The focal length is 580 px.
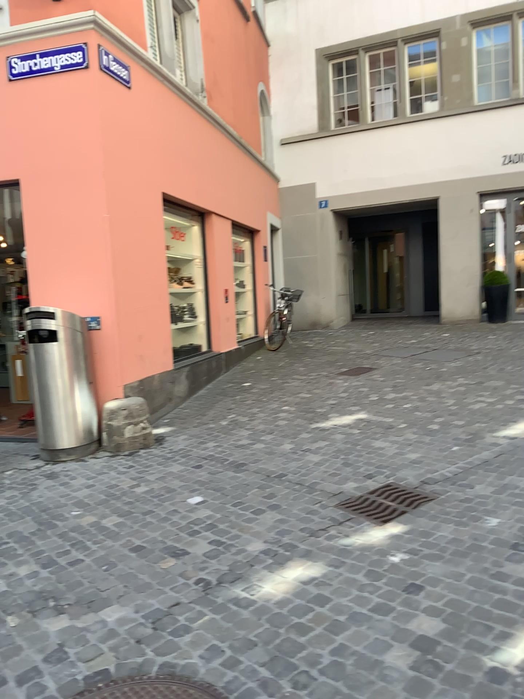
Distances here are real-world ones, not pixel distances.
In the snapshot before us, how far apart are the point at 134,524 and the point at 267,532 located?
82 centimetres

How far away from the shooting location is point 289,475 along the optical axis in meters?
4.04

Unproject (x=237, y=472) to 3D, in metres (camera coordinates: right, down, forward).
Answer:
(-0.18, 0.90, 4.18)

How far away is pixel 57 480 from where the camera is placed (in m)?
4.30

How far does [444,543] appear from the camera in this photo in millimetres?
2852

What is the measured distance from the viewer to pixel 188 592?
257cm

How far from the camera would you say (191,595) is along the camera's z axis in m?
2.55

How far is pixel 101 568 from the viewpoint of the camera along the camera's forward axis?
287cm

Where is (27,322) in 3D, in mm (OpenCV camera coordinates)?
(-1940, -208, 4793)

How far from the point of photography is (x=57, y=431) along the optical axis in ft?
16.0

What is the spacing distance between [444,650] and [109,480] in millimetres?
2781

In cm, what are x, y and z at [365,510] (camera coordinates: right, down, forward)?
(59, 94, 334)

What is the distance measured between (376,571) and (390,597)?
0.79ft

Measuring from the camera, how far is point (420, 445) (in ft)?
14.4

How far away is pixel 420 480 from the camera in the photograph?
3.72 meters

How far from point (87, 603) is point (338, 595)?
3.59 ft
